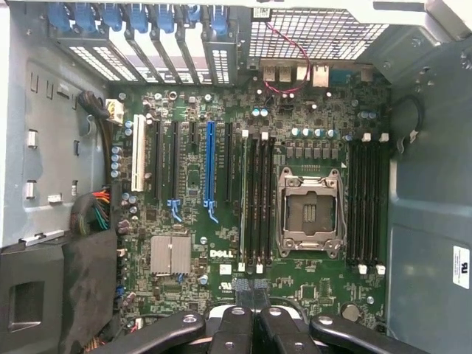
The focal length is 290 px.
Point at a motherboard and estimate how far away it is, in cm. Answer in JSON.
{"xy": [238, 199], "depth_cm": 33.8}
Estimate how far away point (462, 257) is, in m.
0.227
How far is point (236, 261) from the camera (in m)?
0.338
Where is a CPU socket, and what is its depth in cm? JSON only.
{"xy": [310, 217], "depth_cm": 33.6}
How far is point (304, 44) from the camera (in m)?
0.273
